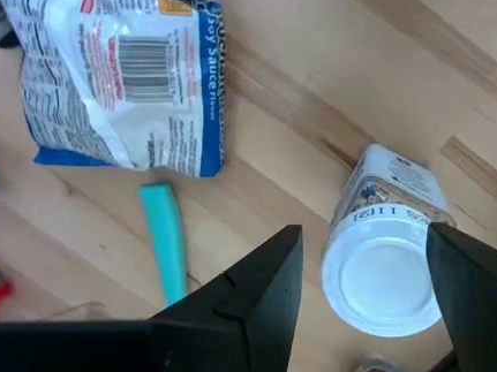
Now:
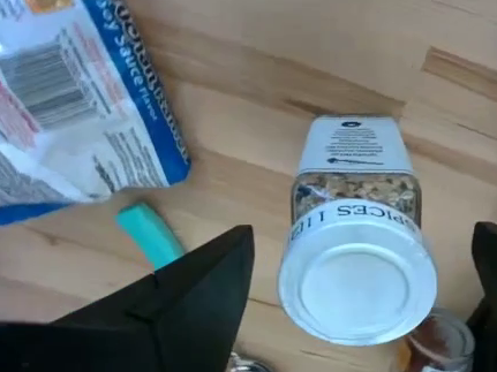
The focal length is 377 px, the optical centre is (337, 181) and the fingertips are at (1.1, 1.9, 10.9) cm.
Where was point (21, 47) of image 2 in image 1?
[140, 34]
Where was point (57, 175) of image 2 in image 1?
[116, 138]
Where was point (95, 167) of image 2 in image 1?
[148, 141]
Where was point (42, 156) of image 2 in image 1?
[114, 118]
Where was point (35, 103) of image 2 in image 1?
[130, 76]
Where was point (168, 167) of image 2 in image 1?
[205, 161]
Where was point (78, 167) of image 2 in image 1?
[136, 137]
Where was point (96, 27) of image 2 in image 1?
[199, 36]
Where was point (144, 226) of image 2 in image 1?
[161, 204]
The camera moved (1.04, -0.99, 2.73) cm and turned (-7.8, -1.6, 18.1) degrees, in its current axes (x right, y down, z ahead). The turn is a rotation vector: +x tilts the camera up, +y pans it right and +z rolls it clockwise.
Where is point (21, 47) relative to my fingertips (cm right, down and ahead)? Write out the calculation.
Match in image 1: (140, 34)
Lens distortion: small
Without the rotation = (140, 34) rotated by (7.8, 1.6, -18.1) degrees = (98, 47)
Parallax in x = 98 − 21 = 77 px
Pixels from centre = 98 − 337 = -239 px
Depth = (focal length × move right − pixels from centre × move ahead) / parallax = (377 × 1.04 − (-239) × 2.73) / 77 = (392.08 − (-652.47)) / 77 = 1044.55 / 77 = 13.6 cm
Right of the camera ≈ -11.6 cm
Down from the camera ≈ -4.9 cm
Offset = (right, down, depth) − fingertips = (-11.6, -4.9, 13.6) − (1.1, 1.9, 10.9) = (-12.7, -6.8, 2.7) cm
If I closed now, would that point be between the fingertips? no
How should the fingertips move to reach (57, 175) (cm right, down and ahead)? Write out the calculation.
Match in image 1: (116, 138)
Lens distortion: small
Without the rotation = (116, 138) rotated by (7.8, 1.6, -18.1) degrees = (117, 157)
Parallax in x = 117 − 57 = 60 px
Pixels from centre = 117 − 337 = -220 px
Depth = (focal length × move right − pixels from centre × move ahead) / parallax = (377 × 1.04 − (-220) × 2.73) / 60 = (392.08 − (-600.6)) / 60 = 992.68 / 60 = 16.5 cm
Right of the camera ≈ -12.4 cm
Down from the camera ≈ -0.3 cm
Offset = (right, down, depth) − fingertips = (-12.4, -0.3, 16.5) − (1.1, 1.9, 10.9) = (-13.5, -2.2, 5.6) cm
If I closed now, would that point be between the fingertips? no
